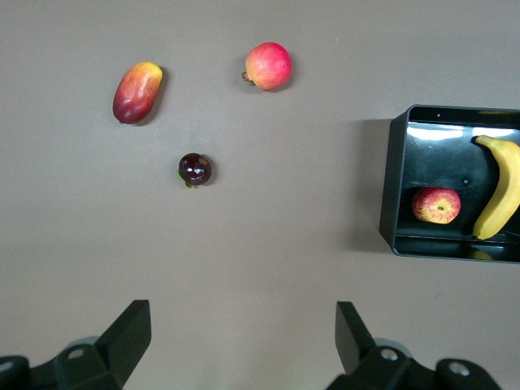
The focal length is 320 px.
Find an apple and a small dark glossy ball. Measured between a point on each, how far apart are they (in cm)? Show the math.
Apple: at (435, 205), depth ≈ 53.4 cm
Small dark glossy ball: at (193, 166), depth ≈ 56.5 cm
Gap in the image plane ≈ 42.5 cm
Depth gap = 56.5 - 53.4 = 3.1 cm
Straight-line distance = √(gap in the image plane² + depth gap²) = √(42.5² + 3.1²) = 42.6 cm
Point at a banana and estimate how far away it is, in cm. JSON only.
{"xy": [502, 205], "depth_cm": 54.9}
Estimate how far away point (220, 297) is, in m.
0.652
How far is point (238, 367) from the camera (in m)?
0.672
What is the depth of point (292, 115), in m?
0.593
